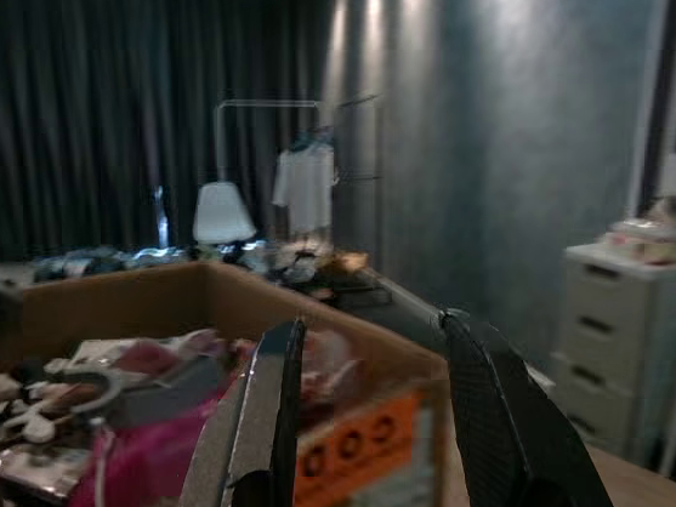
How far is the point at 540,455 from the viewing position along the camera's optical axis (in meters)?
0.066

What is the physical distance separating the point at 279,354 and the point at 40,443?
0.316 metres

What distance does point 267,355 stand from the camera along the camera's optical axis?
0.281 feet

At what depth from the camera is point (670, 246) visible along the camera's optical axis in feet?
3.533

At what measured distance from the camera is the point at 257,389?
7.8cm

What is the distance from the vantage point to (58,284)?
1.685 feet

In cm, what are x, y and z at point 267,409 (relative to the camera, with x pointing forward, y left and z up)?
(7.4, 1.1, -2.3)

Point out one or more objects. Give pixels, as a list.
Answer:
- box [358,433]

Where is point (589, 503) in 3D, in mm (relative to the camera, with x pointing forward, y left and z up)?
(62, -32, -32)

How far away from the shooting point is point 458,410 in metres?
0.094

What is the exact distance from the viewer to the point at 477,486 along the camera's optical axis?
0.081 m

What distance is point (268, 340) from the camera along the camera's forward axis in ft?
0.298

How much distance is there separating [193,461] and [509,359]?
0.052m
